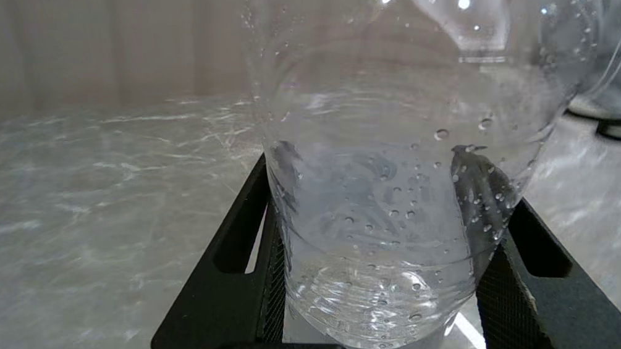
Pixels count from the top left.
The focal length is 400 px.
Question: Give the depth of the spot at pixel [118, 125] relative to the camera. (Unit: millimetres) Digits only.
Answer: 395

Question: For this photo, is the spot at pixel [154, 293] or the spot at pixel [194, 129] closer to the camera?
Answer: spot at pixel [154, 293]

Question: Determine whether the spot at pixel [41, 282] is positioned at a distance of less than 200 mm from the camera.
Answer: no

